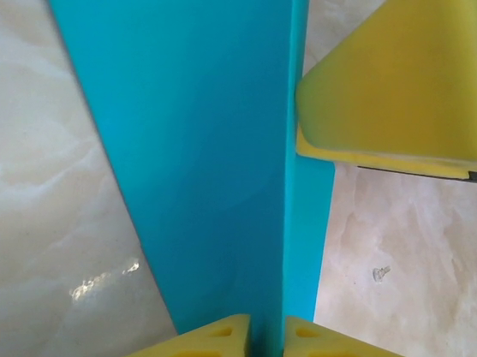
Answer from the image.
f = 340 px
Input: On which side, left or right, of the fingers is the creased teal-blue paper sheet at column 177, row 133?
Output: Left.
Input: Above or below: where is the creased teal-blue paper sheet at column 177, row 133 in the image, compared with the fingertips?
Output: Above.
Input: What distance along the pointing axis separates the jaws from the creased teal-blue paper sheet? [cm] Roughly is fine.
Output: 4 cm.
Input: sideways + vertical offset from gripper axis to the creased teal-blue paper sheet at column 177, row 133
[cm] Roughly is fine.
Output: 3 cm left / 5 cm up.
